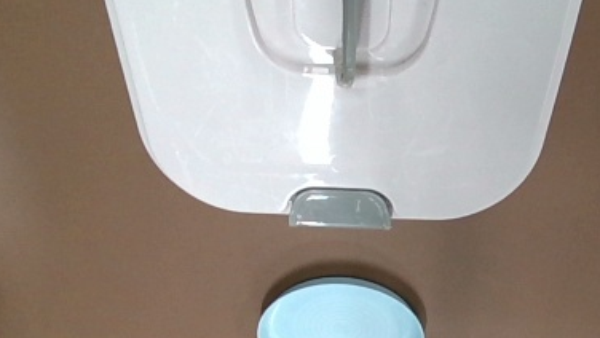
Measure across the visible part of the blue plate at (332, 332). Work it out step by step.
Physical size ≈ 18.2 cm
Edge pixels: (259, 334), (423, 334)
Size in pixels = 423 - 259 = 164 px
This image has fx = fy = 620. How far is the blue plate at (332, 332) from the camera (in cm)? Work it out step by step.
Depth = focal length × physical size / size in pixels = 620 × 18.2 / 164 = 68.8 cm
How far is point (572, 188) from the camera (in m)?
0.562
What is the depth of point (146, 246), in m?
0.618
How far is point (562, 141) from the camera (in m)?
0.528
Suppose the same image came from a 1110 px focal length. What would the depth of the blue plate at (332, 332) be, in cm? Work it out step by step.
Depth = focal length × physical size / size in pixels = 1110 × 18.2 / 164 = 123.2 cm
